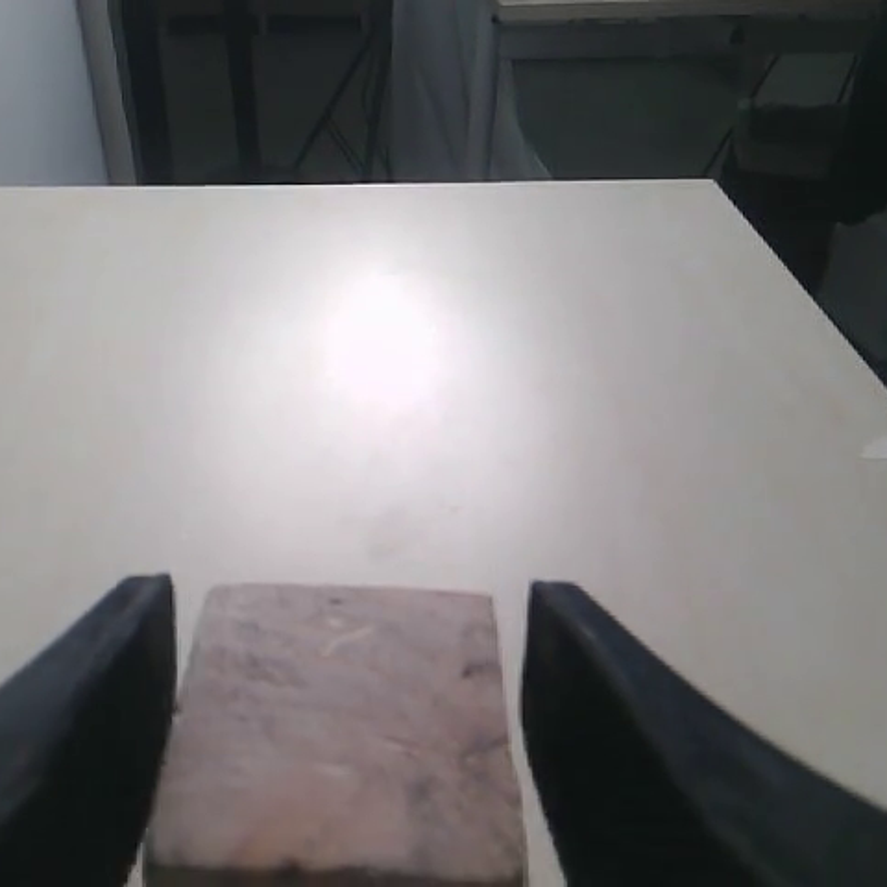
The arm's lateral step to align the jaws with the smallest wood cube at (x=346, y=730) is 2mm to the left.
